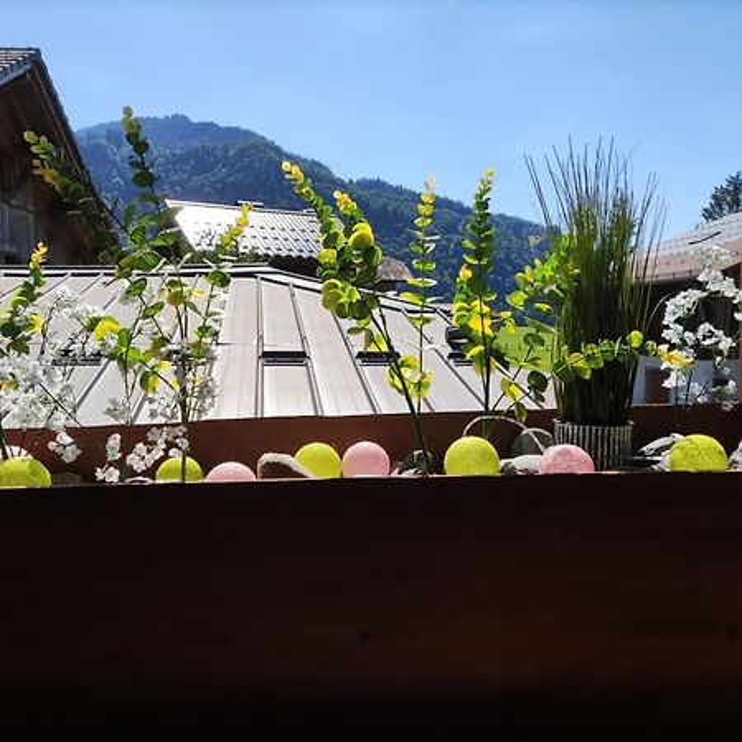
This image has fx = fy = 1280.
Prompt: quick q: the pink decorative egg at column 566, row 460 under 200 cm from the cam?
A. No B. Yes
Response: B

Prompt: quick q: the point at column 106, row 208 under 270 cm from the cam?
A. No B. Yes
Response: B

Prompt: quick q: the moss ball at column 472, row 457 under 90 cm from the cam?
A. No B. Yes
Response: A

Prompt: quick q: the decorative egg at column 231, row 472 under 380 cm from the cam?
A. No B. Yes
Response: B

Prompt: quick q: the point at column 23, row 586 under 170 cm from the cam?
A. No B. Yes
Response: B

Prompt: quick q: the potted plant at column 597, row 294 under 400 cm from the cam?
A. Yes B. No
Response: A

